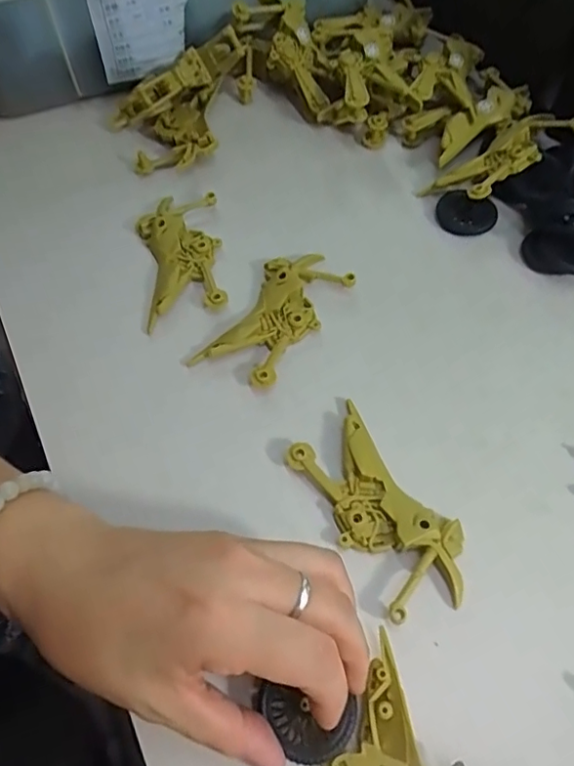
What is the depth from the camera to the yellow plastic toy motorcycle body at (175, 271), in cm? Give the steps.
Edge pixels: (208, 192), (220, 306)
Actual size across the line of sight ≈ 7.0 cm
Apparent size = √((220 − 208)² + (306 − 192)²) = 115 px
Focal length ≈ 560 px
Depth = focal length × actual size ÷ apparent size = 560 × 7.0 ÷ 115 = 34.1 cm
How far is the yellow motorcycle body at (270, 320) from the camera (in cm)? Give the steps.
Edge pixels: (186, 363), (353, 274)
Actual size across the line of sight ≈ 10.8 cm
Apparent size = √((353 − 186)² + (363 − 274)²) = 189 px
Depth = focal length × actual size ÷ apparent size = 560 × 10.8 ÷ 189 = 32.0 cm
